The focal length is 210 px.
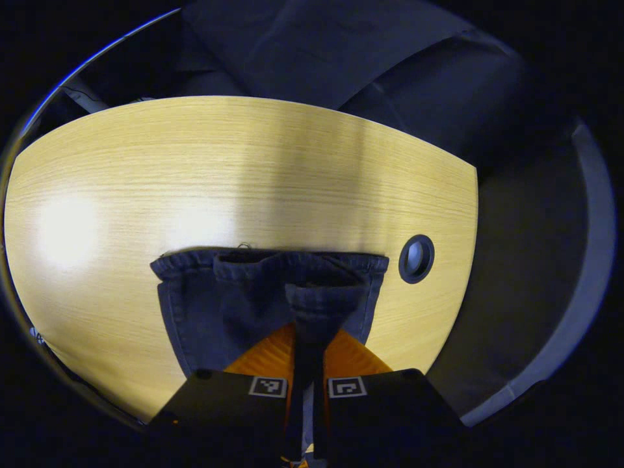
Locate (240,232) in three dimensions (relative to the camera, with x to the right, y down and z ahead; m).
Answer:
(-0.066, -0.002, 0.183)

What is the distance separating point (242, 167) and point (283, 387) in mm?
189

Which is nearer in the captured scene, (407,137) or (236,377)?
(236,377)

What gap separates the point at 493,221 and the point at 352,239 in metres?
0.28

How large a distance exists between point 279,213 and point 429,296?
0.27m

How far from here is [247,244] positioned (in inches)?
7.32

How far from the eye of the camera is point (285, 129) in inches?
7.34

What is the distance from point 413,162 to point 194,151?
0.862 feet

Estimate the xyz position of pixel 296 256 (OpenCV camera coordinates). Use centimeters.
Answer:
(-1.5, 2.4, 19.4)

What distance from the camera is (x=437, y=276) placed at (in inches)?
11.10

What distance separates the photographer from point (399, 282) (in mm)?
254

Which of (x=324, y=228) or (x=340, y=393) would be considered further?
(x=324, y=228)

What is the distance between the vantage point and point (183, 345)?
0.527ft

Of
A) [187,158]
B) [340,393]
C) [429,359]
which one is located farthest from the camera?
[429,359]

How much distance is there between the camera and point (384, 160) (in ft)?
0.75

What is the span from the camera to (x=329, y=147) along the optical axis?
0.668 feet

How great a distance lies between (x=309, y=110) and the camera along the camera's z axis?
192 millimetres

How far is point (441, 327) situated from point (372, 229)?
0.971 feet

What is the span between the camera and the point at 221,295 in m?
0.17

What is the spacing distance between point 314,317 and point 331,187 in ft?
0.47

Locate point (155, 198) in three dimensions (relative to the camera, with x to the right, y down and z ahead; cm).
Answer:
(-14.6, -3.8, 15.1)

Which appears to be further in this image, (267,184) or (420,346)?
(420,346)

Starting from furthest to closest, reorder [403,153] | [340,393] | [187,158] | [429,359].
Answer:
[429,359] > [403,153] > [187,158] > [340,393]
